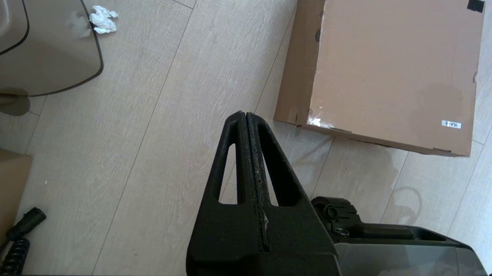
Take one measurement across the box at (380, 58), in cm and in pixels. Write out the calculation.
Real size ≈ 35.9 cm
Opposite edges: (290, 40), (475, 77)
Size in the image = √((475 - 290)² + (77 - 40)²) = 189 px
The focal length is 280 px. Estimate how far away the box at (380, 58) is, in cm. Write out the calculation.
Distance = focal length · real size / size in the image = 280 · 35.9 / 189 = 53.2 cm
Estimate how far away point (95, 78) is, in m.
0.571
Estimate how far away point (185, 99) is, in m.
0.599
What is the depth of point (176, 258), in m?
0.624
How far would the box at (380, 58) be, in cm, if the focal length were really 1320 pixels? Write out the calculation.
Distance = focal length · real size / size in the image = 1320 · 35.9 / 189 = 250.7 cm
